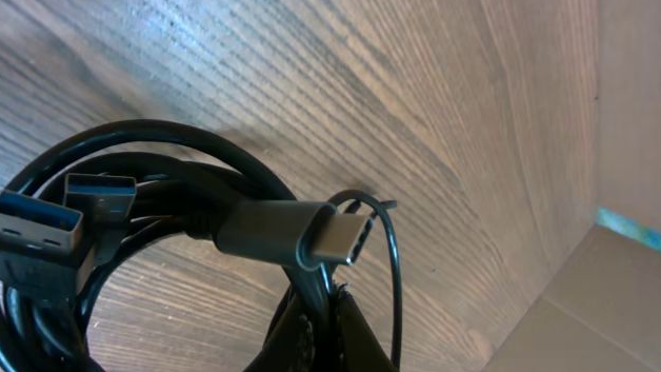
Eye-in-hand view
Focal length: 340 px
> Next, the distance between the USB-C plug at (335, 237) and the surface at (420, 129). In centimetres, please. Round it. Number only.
24
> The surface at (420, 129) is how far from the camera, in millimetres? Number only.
296
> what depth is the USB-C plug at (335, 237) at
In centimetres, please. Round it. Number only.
8
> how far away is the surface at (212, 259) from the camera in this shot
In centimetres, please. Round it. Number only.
23
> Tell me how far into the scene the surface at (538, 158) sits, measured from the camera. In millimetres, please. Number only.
459
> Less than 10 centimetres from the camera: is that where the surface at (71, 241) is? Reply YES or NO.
YES
